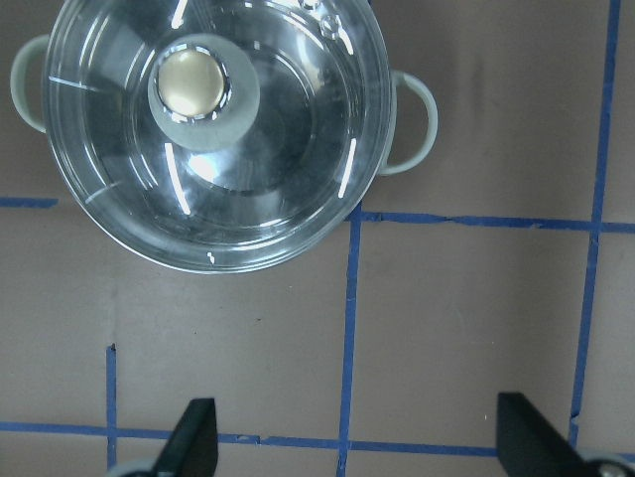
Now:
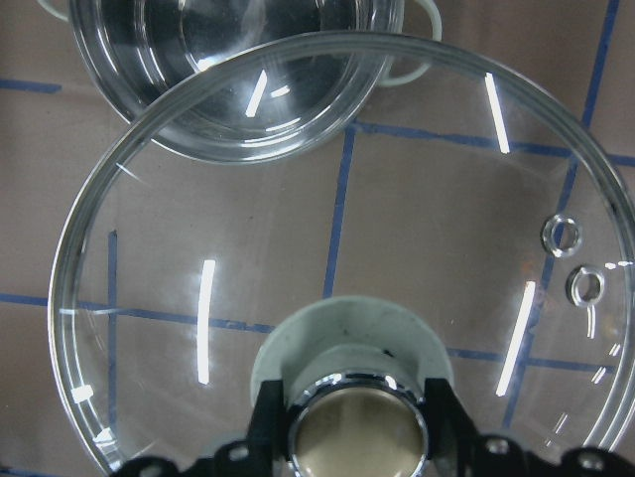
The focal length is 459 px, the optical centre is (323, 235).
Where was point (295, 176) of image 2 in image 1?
[301, 272]
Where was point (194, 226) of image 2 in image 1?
[198, 333]
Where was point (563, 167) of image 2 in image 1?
[582, 240]
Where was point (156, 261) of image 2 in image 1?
[159, 375]
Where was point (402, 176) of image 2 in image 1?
[414, 263]
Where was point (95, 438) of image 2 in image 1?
out of view
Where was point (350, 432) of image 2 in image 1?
out of view
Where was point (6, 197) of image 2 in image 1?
[0, 317]
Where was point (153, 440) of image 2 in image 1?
out of view
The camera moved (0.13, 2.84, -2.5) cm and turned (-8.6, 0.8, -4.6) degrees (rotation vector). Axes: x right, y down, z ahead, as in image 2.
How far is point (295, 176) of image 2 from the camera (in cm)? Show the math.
Match in image 1: (301, 272)
Lens distortion: small
With the camera's turn undone = (301, 272) rotated by (8.6, -0.8, 4.6) degrees = (294, 201)
Parallax in y = 201 - 176 = 25 px
Pixels from centre = 201 - 235 = -34 px
Depth = (focal length * move down - pixels from centre * move ahead) / parallax = (459 * 2.84 - (-34) * (-2.5)) / 25 = (1303.56 - 85) / 25 = 1218.56 / 25 = 48.7 cm
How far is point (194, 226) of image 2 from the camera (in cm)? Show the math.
Match in image 1: (198, 333)
Lens distortion: small
With the camera's turn undone = (198, 333) rotated by (8.6, -0.8, 4.6) degrees = (189, 253)
Parallax in y = 253 - 226 = 27 px
Pixels from centre = 253 - 235 = 18 px
Depth = (focal length * move down - pixels from centre * move ahead) / parallax = (459 * 2.84 - 18 * (-2.5)) / 27 = (1303.56 - (-45)) / 27 = 1348.56 / 27 = 49.9 cm
